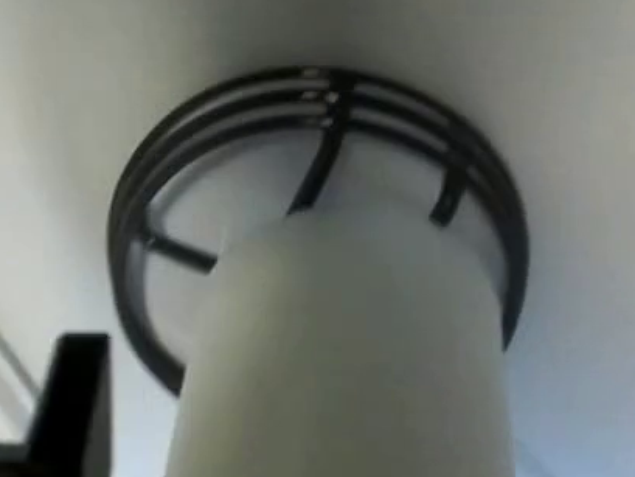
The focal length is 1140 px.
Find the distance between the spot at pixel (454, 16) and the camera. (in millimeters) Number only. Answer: 399
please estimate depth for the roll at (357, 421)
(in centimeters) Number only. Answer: 32.4
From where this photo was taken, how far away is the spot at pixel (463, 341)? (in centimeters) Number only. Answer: 38.3
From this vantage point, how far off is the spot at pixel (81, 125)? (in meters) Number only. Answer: 0.422
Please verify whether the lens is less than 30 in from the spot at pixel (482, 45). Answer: Yep
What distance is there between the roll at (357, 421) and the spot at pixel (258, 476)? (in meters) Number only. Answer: 0.033
